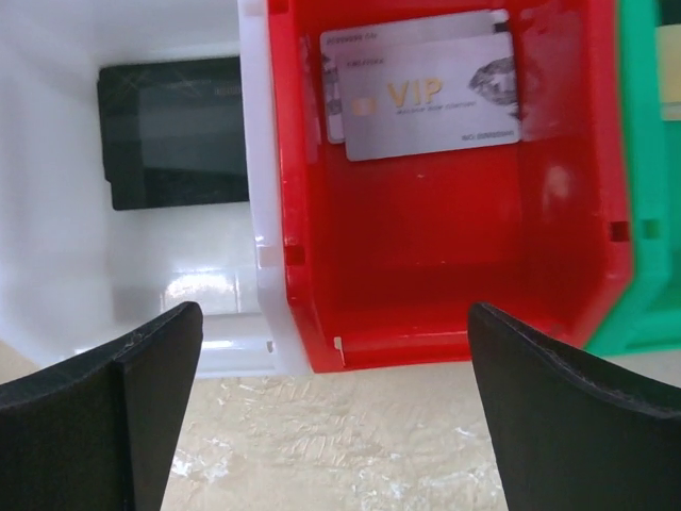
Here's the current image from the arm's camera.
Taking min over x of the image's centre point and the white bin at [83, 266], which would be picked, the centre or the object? the object
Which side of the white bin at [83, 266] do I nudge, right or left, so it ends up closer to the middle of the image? left
